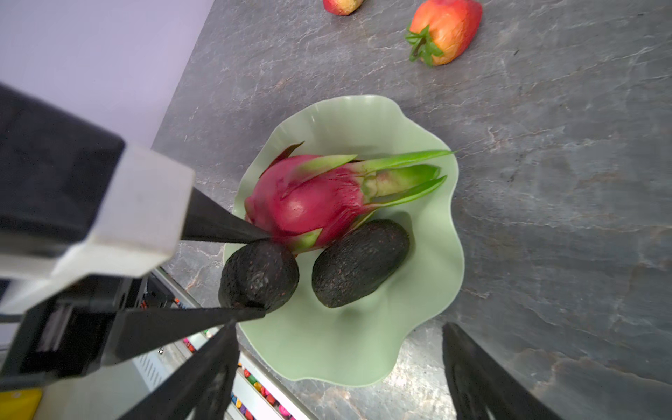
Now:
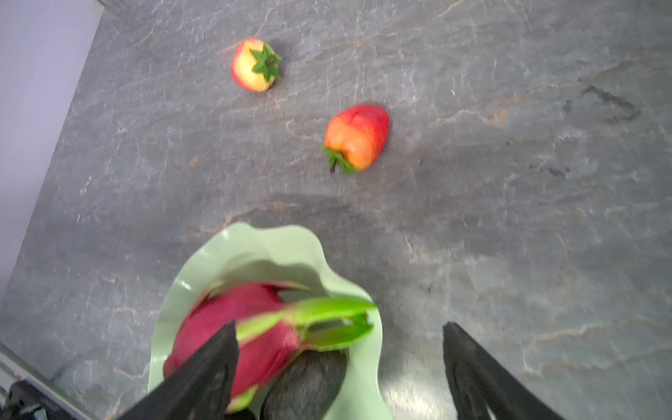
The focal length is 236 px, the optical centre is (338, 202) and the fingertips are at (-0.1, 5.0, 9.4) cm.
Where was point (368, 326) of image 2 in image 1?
[440, 178]
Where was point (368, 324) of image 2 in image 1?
[441, 177]
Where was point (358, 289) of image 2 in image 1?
[435, 138]
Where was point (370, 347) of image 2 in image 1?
[442, 192]
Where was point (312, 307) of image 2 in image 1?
[383, 160]
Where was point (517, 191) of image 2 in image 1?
[649, 65]
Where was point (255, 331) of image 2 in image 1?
[328, 164]
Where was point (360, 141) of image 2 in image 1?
[450, 18]
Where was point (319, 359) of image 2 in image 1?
[385, 228]
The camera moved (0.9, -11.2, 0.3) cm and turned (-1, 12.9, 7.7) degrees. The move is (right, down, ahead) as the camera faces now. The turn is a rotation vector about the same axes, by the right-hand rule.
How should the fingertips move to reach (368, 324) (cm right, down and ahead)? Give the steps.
Match in image 1: (441, 177)
Lens distortion: small
Without the rotation = (441, 177) rotated by (1, -12.9, -7.7) degrees = (379, 165)
Parallax in y = 165 − 324 = -159 px
Pixels from centre = 165 − 202 = -37 px
Depth = (focal length × move down − pixels from centre × move ahead) ÷ parallax = (236 × (-11.2) − (-37) × 0.3) ÷ (-159) = (-2643.2 − (-11.1)) ÷ (-159) = -2632.1 ÷ (-159) = 16.6 cm
Right of the camera ≈ 2.1 cm
Down from the camera ≈ 8.0 cm
From the fingertips = (right, down, depth) − fingertips = (2.1, 8.0, 16.6) − (-0.1, 5.0, 9.4) = (2.2, 3.0, 7.2) cm
Between the fingers? no
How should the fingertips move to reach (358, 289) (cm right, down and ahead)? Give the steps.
Match in image 1: (435, 138)
Lens distortion: small
Without the rotation = (435, 138) rotated by (1, -12.9, -7.7) degrees = (369, 129)
Parallax in y = 129 − 289 = -160 px
Pixels from centre = 129 − 202 = -73 px
Depth = (focal length × move down − pixels from centre × move ahead) ÷ parallax = (236 × (-11.2) − (-73) × 0.3) ÷ (-160) = (-2643.2 − (-21.9)) ÷ (-160) = -2621.3 ÷ (-160) = 16.4 cm
Right of the camera ≈ 1.4 cm
Down from the camera ≈ 5.7 cm
From the fingertips = (right, down, depth) − fingertips = (1.4, 5.7, 16.4) − (-0.1, 5.0, 9.4) = (1.5, 0.7, 7.0) cm
Between the fingers? no
